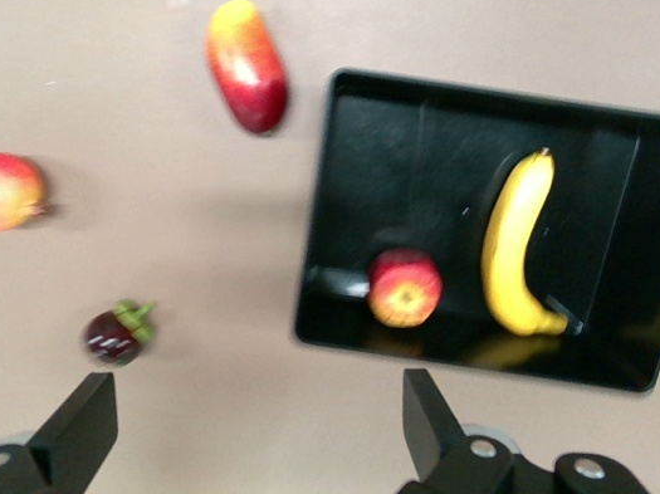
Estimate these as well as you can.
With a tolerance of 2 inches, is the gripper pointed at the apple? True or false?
False
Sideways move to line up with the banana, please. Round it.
9 inches to the right
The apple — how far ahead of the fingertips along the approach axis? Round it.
About 11 inches
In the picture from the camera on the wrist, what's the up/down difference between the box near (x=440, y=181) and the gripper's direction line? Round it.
2 inches up
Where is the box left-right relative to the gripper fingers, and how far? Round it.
6 inches to the right
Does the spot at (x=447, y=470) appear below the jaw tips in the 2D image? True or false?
True
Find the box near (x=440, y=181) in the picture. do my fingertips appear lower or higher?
Lower
